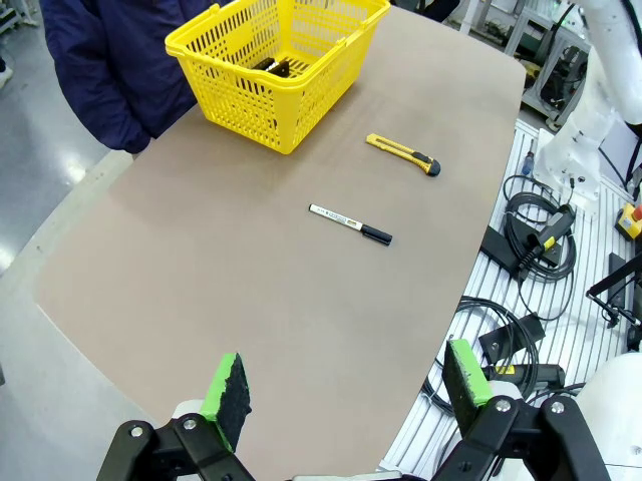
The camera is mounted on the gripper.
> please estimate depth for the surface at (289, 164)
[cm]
I'd estimate 60.6 centimeters.
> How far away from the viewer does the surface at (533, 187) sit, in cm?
I'd say 82.4 centimeters.
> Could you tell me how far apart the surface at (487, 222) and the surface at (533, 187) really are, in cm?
Straight line: 37.5 centimeters.
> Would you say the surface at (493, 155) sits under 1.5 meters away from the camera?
Yes
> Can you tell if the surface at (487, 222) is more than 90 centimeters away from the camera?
No
